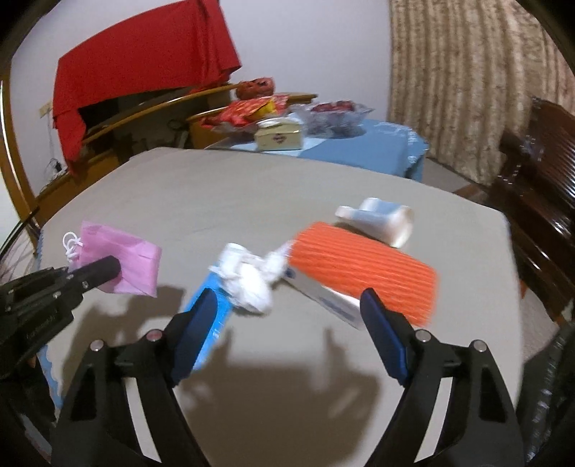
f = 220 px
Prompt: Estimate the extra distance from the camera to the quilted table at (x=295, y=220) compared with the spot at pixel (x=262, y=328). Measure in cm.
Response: No quilted table visible

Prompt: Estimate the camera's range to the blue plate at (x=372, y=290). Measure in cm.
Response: Not in the image

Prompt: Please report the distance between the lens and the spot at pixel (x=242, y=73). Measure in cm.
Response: 125

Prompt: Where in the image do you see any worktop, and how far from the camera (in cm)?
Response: (x=215, y=187), 41 cm

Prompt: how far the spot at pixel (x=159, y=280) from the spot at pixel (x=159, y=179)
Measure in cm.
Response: 38

